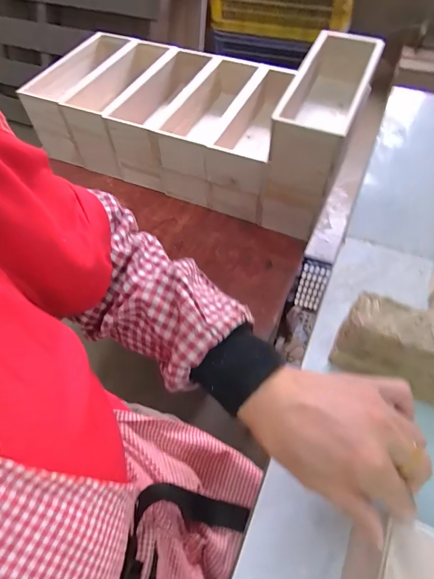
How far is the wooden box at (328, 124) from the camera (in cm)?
77.6
